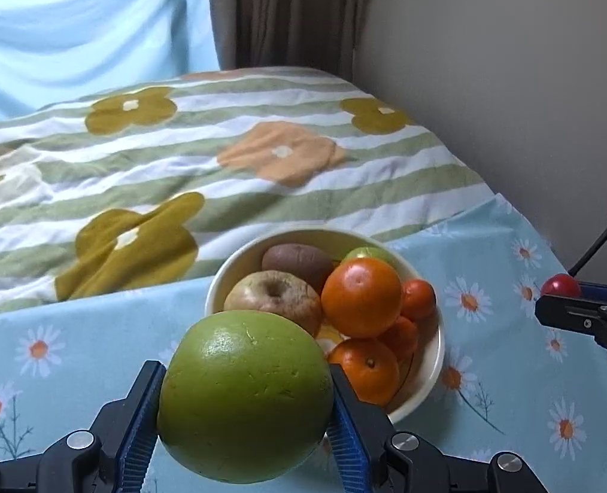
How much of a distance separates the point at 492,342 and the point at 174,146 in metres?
0.758

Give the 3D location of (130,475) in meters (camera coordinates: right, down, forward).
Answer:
(-0.037, 0.051, 0.064)

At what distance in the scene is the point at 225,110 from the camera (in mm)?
937

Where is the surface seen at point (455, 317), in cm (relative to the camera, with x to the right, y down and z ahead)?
(15.7, 6.8, 34.8)

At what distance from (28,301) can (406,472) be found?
2.065 ft

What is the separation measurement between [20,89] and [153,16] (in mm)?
587

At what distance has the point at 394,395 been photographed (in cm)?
26.8

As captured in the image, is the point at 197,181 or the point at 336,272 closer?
the point at 336,272

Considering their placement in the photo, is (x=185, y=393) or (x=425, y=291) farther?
(x=425, y=291)

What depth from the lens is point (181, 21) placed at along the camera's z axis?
47.28 inches

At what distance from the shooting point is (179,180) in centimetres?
72.4

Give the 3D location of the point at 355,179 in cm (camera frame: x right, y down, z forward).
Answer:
(11.6, -14.6, 79.0)

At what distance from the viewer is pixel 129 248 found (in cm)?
55.6

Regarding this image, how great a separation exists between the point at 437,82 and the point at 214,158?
773mm

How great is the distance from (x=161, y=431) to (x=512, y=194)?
1084mm

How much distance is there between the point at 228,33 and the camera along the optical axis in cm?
121.4

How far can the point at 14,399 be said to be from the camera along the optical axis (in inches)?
8.54

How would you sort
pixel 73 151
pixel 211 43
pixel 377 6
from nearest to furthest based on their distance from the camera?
1. pixel 73 151
2. pixel 377 6
3. pixel 211 43

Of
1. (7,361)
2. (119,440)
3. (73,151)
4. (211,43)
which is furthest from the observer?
(211,43)

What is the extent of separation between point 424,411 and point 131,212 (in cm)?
60.7

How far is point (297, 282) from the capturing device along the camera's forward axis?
0.272 metres

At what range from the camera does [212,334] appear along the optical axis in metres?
0.090

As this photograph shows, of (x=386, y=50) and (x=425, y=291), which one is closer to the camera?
(x=425, y=291)
